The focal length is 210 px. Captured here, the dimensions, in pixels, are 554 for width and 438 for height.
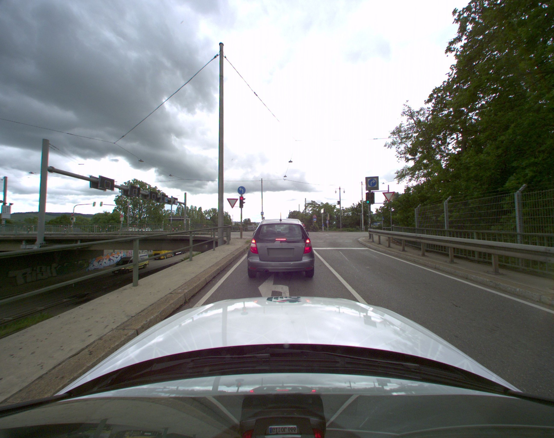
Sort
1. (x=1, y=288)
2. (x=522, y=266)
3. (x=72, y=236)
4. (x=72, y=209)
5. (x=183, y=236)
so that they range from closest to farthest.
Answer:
1. (x=522, y=266)
2. (x=183, y=236)
3. (x=72, y=236)
4. (x=1, y=288)
5. (x=72, y=209)

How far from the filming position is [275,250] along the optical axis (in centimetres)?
517

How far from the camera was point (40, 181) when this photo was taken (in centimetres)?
1667

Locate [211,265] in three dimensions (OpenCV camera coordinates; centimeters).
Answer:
(-207, 139, 613)

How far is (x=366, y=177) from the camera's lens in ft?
50.6

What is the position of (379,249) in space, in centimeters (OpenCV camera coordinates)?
(486, 154, 1017)

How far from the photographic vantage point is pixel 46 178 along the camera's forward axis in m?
16.9

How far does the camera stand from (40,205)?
1656 cm

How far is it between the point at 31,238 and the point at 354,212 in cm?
5227

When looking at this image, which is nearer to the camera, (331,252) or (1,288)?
(331,252)

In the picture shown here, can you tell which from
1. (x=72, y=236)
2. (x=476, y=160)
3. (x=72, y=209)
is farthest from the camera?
(x=72, y=209)

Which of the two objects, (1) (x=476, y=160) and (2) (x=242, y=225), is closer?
(1) (x=476, y=160)

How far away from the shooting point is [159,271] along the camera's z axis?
34.2 meters

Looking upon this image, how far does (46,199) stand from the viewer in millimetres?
16839

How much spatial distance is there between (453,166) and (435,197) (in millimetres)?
3408

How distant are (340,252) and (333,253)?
0.31 meters

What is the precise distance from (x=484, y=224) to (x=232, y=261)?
1527 cm

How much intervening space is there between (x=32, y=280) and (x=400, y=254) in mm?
43804

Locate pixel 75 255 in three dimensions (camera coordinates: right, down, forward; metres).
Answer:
(-33.72, 6.18, 34.04)

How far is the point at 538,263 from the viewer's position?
16.4 feet

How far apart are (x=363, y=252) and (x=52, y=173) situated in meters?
24.8

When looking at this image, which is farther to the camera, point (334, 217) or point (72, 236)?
point (334, 217)

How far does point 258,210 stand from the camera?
4375 cm
